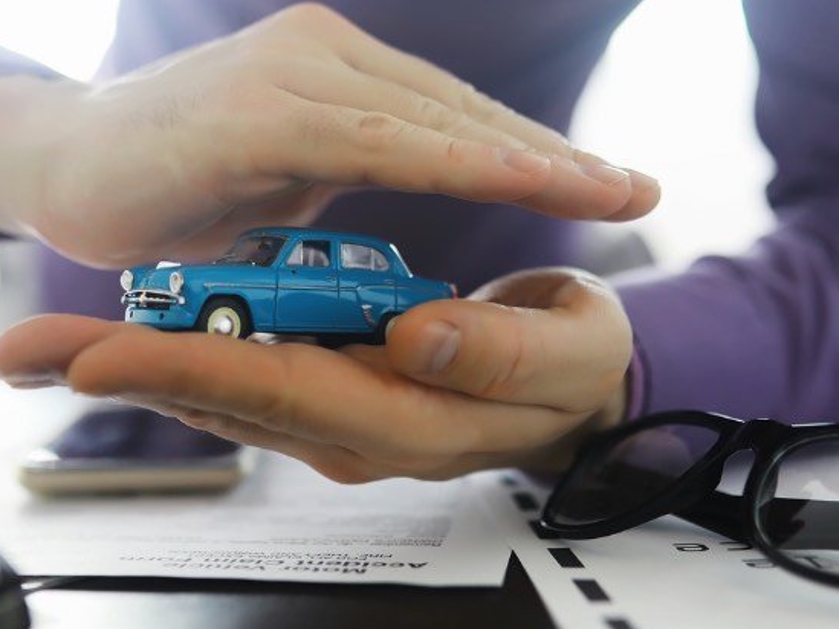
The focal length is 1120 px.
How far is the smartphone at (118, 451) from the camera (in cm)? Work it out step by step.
Opposite edges: (19, 465), (246, 460)
Physical size across the view ≈ 7.0 cm
Apparent size = sqrt((246 - 19)^2 + (465 - 460)^2) = 227 px
Distance from the camera = focal length * physical size / apparent size = 1120 * 7.0 / 227 = 34.5 cm
